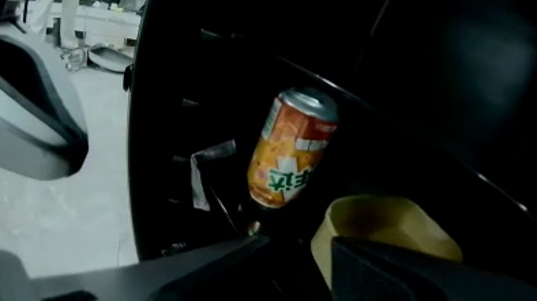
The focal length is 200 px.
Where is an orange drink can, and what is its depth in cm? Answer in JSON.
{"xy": [293, 147], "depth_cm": 17.1}
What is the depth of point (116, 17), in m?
1.66
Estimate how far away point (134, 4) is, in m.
1.91
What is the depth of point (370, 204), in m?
0.21
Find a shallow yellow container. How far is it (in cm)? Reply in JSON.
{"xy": [386, 226], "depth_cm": 22.6}
